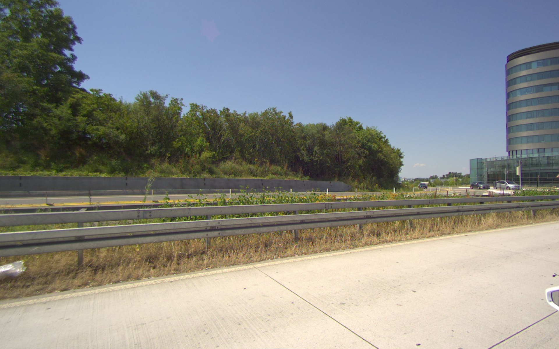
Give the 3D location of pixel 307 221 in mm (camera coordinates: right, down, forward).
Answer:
(573, 952, 6304)

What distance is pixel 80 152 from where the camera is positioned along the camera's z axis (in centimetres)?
1795

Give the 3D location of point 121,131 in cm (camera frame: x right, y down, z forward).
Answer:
(-1071, -290, 1915)

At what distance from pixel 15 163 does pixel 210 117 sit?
13.3 metres

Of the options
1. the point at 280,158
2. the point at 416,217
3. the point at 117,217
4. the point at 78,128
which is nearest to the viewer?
the point at 117,217

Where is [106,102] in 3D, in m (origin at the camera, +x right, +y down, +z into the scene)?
(-12.45, -5.08, 20.44)

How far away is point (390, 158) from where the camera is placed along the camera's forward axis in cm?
4845

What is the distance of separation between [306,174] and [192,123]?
11.5m

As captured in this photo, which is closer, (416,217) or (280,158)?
(416,217)

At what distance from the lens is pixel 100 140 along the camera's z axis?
2017 centimetres

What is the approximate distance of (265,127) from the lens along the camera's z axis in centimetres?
3159

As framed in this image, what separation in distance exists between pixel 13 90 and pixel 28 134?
114 inches

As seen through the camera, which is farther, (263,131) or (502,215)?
(263,131)

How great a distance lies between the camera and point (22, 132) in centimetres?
1755

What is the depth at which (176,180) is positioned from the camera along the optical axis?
19.9 m

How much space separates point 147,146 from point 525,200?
2195 cm

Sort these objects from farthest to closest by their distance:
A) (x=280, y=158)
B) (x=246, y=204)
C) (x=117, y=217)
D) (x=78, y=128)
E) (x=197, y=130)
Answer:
(x=280, y=158) → (x=197, y=130) → (x=78, y=128) → (x=246, y=204) → (x=117, y=217)

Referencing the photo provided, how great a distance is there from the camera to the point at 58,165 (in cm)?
1695

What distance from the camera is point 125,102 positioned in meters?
21.7

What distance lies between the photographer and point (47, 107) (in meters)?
18.9

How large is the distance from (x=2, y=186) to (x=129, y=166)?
20.7 ft

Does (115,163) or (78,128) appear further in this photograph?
(78,128)

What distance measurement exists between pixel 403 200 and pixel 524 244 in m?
2.79
